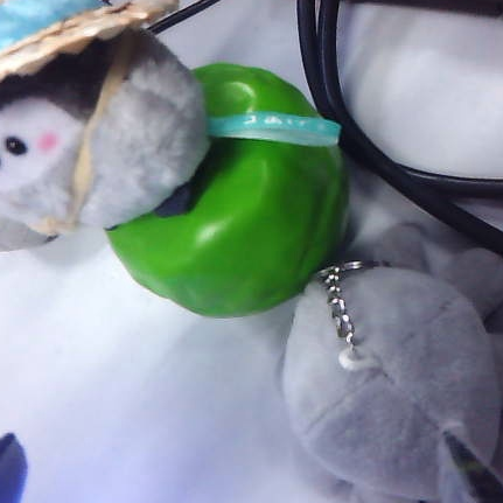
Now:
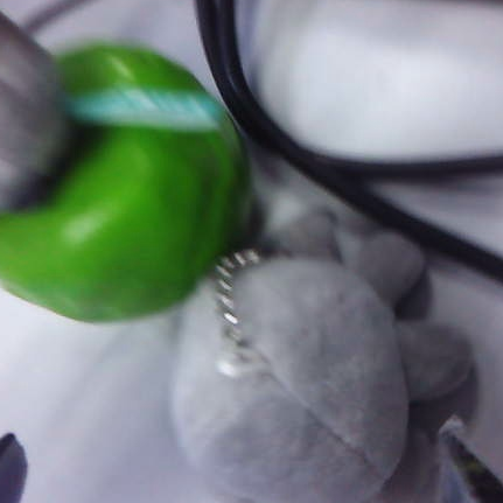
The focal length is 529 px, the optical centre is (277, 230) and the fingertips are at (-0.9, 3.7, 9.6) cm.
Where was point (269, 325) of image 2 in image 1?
[378, 326]
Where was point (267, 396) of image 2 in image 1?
[378, 390]
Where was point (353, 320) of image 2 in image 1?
[454, 328]
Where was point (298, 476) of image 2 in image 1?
[404, 463]
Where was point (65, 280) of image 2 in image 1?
[194, 276]
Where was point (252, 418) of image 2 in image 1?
[364, 408]
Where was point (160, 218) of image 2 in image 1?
[278, 225]
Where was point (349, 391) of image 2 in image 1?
[452, 391]
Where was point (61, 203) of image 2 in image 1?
[196, 207]
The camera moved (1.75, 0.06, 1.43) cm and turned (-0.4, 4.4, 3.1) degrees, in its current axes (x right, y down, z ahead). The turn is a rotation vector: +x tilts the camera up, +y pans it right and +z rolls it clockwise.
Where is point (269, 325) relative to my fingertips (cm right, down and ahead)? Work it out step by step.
Same point in image 1: (378, 326)
Lens distortion: small
With the camera's turn undone = (378, 326) rotated by (0.4, -4.4, -3.1) degrees = (341, 317)
Shift in x = 341 − 269 = 72 px
Pixels from centre = 341 − 277 = 64 px
Depth = (focal length × move right − pixels from centre × move ahead) ÷ shift = (529 × 1.75 − 64 × 1.43) ÷ 72 = (925.75 − 91.52) ÷ 72 = 834.23 ÷ 72 = 11.6 cm
Right of the camera = (x − centre x) × depth ÷ focal length = (269 − 277) × 11.6 ÷ 529 = -0.2 cm
Down from the camera = (y − centre y) × depth ÷ focal length = (325 − 230) × 11.6 ÷ 529 = 2.1 cm
From the fingertips = (right, down, depth) − fingertips = (-0.2, 2.1, 11.6) − (-0.9, 3.7, 9.6) = (0.7, -1.6, 2.0) cm
Would the fingertips close on that exact spot? no
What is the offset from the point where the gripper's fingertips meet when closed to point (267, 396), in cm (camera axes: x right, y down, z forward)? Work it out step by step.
Same point in image 1: (378, 390)
Lens distortion: small
With the camera's turn undone = (378, 390) rotated by (0.4, -4.4, -3.1) degrees = (345, 380)
Shift in x = 345 − 267 = 78 px
Pixels from centre = 345 − 277 = 68 px
Depth = (focal length × move right − pixels from centre × move ahead) ÷ shift = (529 × 1.75 − 68 × 1.43) ÷ 78 = (925.75 − 97.24) ÷ 78 = 828.51 ÷ 78 = 10.6 cm
Right of the camera = (x − centre x) × depth ÷ focal length = (267 − 277) × 10.6 ÷ 529 = -0.2 cm
Down from the camera = (y − centre y) × depth ÷ focal length = (396 − 230) × 10.6 ÷ 529 = 3.3 cm
From the fingertips = (right, down, depth) − fingertips = (-0.2, 3.3, 10.6) − (-0.9, 3.7, 9.6) = (0.7, -0.4, 1.0) cm
Would the fingertips close on that exact spot? maybe
